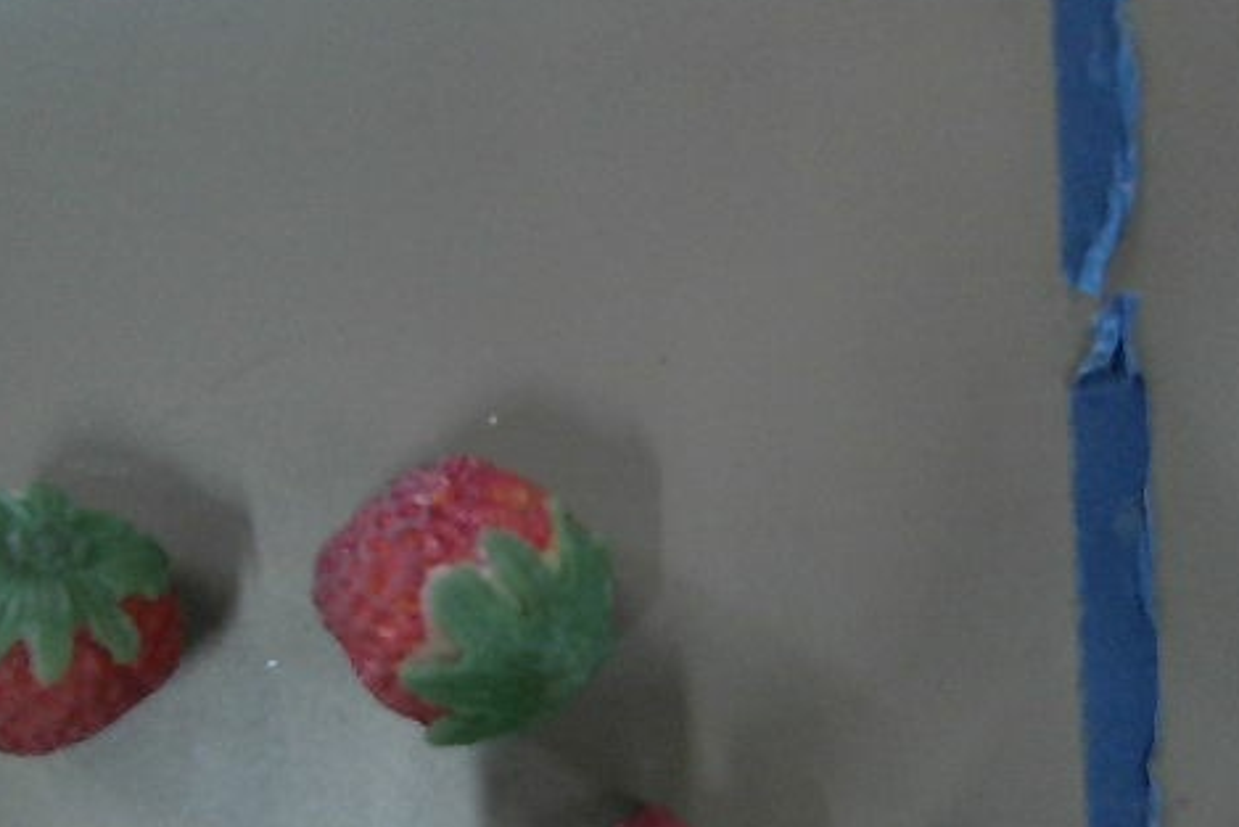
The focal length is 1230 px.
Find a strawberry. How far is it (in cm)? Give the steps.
Pixel: (35, 609)
Opposite edges: (17, 492), (54, 749)
Apparent size = √((54 − 17)² + (749 − 492)²) = 260 px
Real size ≈ 3.1 cm
Depth = focal length × real size / apparent size = 1230 × 3.1 / 260 = 14.7 cm
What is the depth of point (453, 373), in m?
0.16
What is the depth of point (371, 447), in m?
0.16
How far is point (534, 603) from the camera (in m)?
0.14
